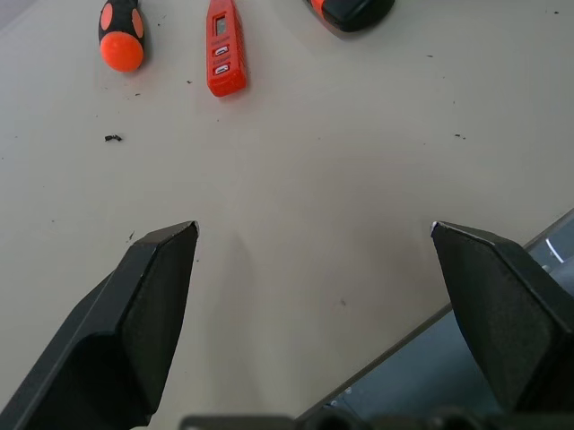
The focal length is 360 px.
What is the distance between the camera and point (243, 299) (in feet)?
0.381

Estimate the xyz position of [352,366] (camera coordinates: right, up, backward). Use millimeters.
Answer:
(19, -42, -101)

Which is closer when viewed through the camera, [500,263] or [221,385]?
[500,263]

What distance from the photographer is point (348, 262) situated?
11.1 centimetres

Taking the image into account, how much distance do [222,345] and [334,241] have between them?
4.8 centimetres

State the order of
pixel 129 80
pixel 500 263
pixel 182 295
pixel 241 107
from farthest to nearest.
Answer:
1. pixel 129 80
2. pixel 241 107
3. pixel 182 295
4. pixel 500 263

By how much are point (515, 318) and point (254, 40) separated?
162 mm

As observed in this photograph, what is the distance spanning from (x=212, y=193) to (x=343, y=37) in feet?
0.293

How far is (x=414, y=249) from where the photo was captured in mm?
105

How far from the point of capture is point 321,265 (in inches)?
4.47

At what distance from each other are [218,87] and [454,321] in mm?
131

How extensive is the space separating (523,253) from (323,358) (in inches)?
2.34

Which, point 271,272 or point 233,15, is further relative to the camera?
point 233,15

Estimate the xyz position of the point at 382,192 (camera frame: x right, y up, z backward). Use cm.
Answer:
(3.2, 0.9, -11.6)

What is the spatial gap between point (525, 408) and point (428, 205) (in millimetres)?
59

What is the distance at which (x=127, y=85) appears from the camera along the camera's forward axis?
19.5 centimetres

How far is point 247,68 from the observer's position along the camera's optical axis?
0.548ft

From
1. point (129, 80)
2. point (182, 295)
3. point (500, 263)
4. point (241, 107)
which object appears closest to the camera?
point (500, 263)

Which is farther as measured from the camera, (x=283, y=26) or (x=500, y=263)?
(x=283, y=26)

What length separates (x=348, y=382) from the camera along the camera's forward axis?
3.91 inches

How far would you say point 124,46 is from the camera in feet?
0.619

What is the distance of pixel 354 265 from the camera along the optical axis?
0.110m

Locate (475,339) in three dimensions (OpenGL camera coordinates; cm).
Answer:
(4.3, -2.7, -7.9)
